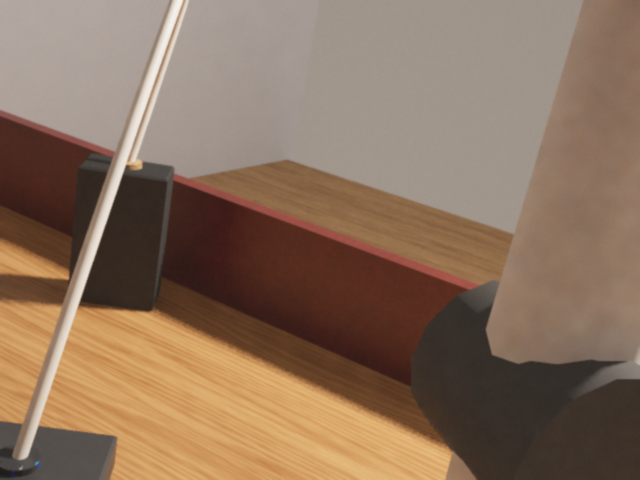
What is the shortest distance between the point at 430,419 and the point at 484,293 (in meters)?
0.07

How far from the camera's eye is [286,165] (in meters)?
5.16

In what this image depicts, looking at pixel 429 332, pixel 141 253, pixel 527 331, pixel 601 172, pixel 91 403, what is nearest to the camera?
pixel 601 172

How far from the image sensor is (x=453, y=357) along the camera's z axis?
1.437 feet

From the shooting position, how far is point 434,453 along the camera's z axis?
697mm

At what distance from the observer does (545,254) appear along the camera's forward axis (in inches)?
15.40

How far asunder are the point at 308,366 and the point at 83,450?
0.27m

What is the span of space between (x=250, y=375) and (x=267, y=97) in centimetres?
425.9

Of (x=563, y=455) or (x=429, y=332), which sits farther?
(x=429, y=332)

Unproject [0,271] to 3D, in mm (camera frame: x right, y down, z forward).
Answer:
(-331, 33, 881)

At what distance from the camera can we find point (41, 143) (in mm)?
1000

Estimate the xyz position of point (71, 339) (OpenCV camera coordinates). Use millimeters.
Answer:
(-225, 90, 772)

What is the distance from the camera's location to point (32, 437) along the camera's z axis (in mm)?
550

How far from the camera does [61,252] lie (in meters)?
0.96

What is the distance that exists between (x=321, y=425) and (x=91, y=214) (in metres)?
0.30

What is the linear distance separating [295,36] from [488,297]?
4661 mm

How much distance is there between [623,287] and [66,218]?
0.76 meters

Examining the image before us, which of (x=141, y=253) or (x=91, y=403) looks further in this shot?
(x=141, y=253)

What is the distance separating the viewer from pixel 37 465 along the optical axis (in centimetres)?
54.6

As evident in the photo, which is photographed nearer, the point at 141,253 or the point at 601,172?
the point at 601,172

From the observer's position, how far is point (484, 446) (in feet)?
1.31

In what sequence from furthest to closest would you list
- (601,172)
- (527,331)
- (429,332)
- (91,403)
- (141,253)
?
(141,253)
(91,403)
(429,332)
(527,331)
(601,172)

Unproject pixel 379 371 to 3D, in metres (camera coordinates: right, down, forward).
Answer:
(0.057, 0.126, 0.814)
